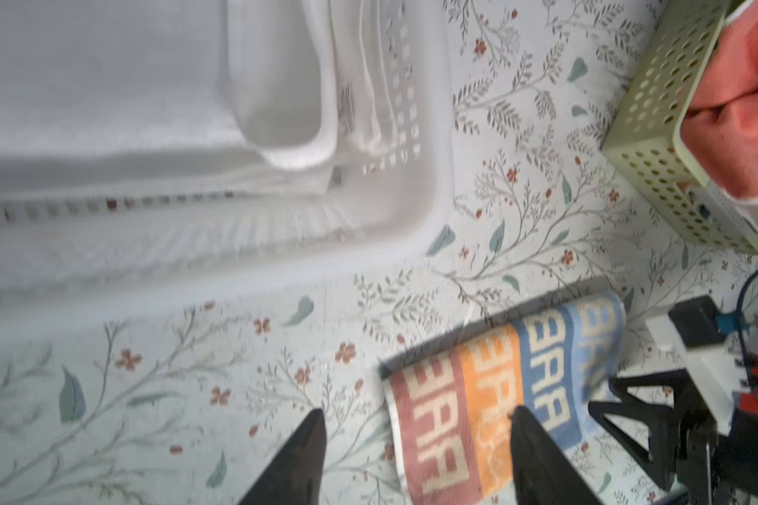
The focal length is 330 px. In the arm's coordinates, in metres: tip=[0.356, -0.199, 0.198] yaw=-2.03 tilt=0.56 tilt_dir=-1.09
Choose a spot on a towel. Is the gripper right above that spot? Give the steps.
Towel: at (536, 363)
Where the gripper would land: (333, 300)
Gap right in the picture ≈ 0.191 m
Gap up in the picture ≈ -0.067 m
Picture right, in the arm's axes = (cos(yaw), sin(yaw)) = (cos(-2.03), sin(-2.03)) = (-0.443, -0.896)
Picture up, in the arm's axes = (-sin(yaw), cos(yaw)) = (0.896, -0.443)
Move = gap right · picture right + gap up · picture up = 0.191 · (-0.443, -0.896) + (-0.067) · (0.896, -0.443) = (-0.145, -0.141) m
New position = tip + move = (0.356, -0.199) + (-0.145, -0.141) = (0.211, -0.340) m
Distance to move = √((-0.145)² + (-0.141)²) = 0.202 m
Lined up (within 0.02 m)? 0.202 ≥ 0.02, so no
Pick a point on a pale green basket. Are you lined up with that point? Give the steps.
Pale green basket: at (645, 149)
Where the gripper would land: (333, 300)
Gap right in the picture ≈ 0.286 m
Gap up in the picture ≈ 0.125 m
Picture right, in the arm's axes = (cos(yaw), sin(yaw)) = (cos(-2.03), sin(-2.03)) = (-0.443, -0.896)
Picture up, in the arm's axes = (-sin(yaw), cos(yaw)) = (0.896, -0.443)
Move = gap right · picture right + gap up · picture up = 0.286 · (-0.443, -0.896) + 0.125 · (0.896, -0.443) = (-0.015, -0.312) m
New position = tip + move = (0.356, -0.199) + (-0.015, -0.312) = (0.341, -0.511) m
Distance to move = √((-0.015)² + (-0.312)²) = 0.312 m
Lined up (within 0.02 m)? 0.312 ≥ 0.02, so no
